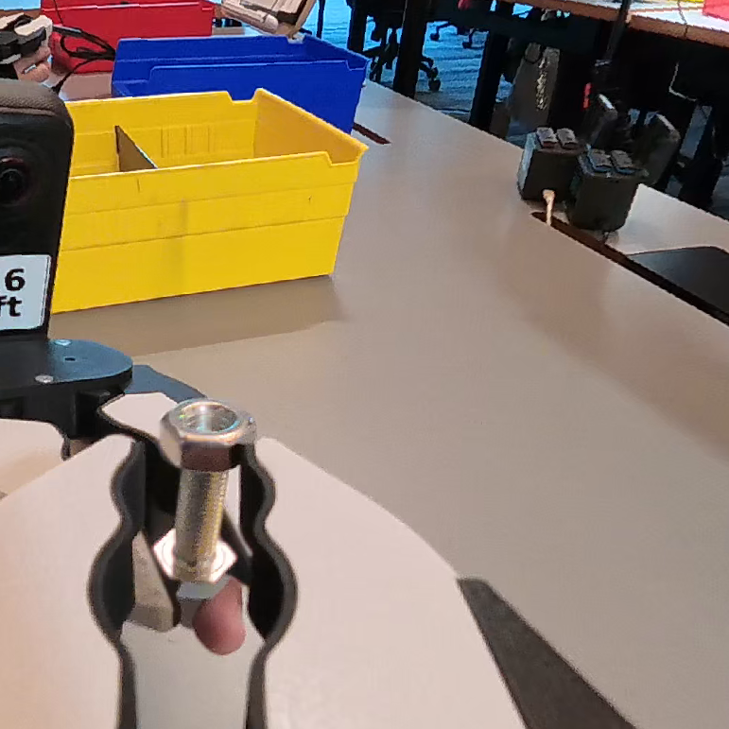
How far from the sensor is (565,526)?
1.364ft

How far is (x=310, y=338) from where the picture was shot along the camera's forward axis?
566mm

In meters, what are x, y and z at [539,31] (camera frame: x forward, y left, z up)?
(2.829, -0.501, 1.021)

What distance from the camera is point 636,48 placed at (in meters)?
2.488

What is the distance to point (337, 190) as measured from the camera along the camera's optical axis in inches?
24.21

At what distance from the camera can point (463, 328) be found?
0.606 meters

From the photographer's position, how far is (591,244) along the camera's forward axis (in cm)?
79.4

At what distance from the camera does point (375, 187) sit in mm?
896

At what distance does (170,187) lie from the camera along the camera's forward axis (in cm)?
54.2

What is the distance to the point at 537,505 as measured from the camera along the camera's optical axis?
1.409ft

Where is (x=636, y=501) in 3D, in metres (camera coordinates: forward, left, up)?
(0.444, -0.140, -0.078)
